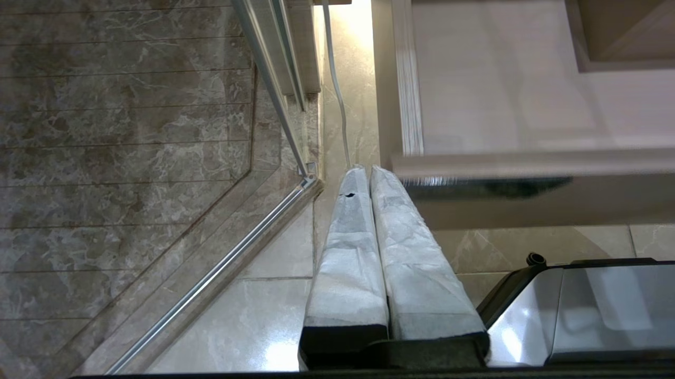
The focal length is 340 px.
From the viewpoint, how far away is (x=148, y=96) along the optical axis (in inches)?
22.76

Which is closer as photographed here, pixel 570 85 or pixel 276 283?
pixel 570 85

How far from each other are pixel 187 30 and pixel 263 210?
36.5 centimetres

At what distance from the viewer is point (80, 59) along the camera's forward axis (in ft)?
1.965

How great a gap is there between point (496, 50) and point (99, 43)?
649 millimetres

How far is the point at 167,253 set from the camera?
1.657ft

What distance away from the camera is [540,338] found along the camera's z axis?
30.3 cm

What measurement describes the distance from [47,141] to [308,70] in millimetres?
442

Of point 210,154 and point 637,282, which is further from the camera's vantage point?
point 210,154

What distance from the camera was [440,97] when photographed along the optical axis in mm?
355

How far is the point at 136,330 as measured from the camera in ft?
1.560

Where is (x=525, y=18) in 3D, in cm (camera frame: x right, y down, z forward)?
(20.7, -19.3, 37.5)

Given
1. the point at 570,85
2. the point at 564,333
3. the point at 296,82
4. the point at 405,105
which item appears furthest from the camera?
the point at 296,82

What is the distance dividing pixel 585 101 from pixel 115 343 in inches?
25.68

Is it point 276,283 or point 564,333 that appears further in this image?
point 276,283

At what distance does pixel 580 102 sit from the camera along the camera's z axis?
0.352m

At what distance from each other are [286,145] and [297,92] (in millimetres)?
91

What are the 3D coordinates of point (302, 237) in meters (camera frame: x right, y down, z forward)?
(-0.054, 0.067, 0.531)

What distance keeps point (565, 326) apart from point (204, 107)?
0.568 meters

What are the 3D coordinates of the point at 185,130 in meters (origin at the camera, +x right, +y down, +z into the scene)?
(-0.248, -0.104, 0.561)

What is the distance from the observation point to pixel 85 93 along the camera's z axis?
0.580 m

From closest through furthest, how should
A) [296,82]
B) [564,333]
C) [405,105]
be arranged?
1. [405,105]
2. [564,333]
3. [296,82]

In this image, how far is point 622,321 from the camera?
0.308m
